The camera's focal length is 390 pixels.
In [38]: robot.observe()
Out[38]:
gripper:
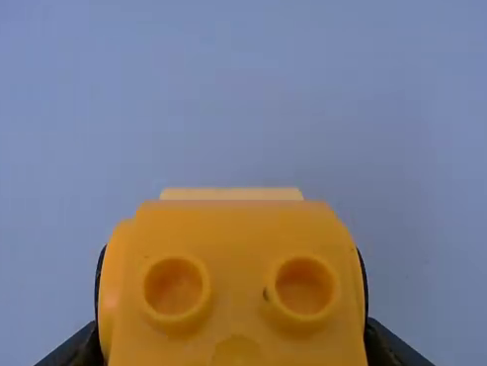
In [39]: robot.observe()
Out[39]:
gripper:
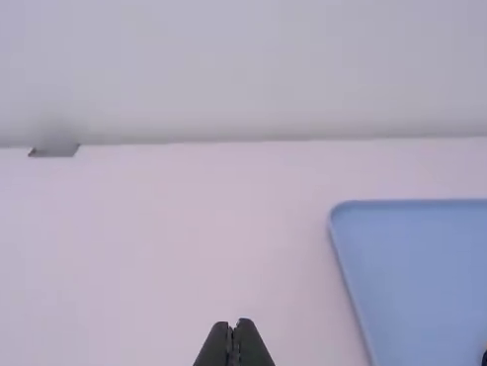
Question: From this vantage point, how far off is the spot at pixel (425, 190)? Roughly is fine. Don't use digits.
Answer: forty-six centimetres

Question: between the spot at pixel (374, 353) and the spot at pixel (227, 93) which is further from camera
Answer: the spot at pixel (227, 93)

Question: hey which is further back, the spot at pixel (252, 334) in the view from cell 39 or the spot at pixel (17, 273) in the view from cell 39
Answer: the spot at pixel (17, 273) in the view from cell 39

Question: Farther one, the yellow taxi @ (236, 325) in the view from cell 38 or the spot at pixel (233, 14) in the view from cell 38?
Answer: the spot at pixel (233, 14) in the view from cell 38

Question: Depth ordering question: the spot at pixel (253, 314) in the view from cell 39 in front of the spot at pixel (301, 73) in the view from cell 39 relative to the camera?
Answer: yes

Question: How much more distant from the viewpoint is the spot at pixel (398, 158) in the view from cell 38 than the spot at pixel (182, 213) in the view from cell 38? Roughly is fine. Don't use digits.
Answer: nine centimetres

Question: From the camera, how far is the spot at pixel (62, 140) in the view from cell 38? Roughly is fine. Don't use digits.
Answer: fifteen centimetres

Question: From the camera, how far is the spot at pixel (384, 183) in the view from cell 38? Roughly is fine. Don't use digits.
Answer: sixteen centimetres

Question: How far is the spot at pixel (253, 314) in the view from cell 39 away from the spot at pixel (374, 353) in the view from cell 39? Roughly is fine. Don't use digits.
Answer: nine centimetres

